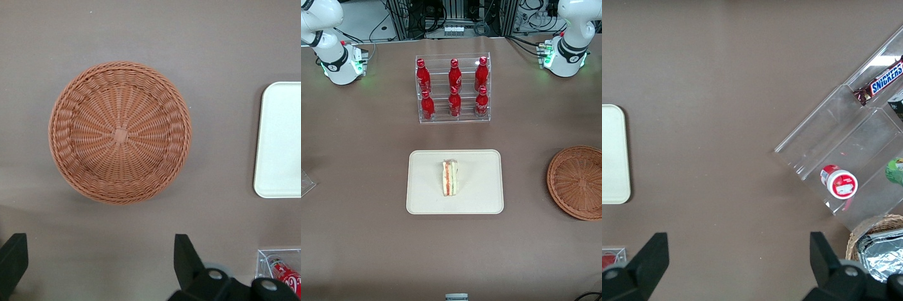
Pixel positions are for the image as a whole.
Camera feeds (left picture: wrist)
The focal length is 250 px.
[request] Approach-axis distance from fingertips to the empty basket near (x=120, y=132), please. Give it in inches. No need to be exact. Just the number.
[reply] 16
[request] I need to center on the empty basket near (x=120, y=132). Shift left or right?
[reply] right
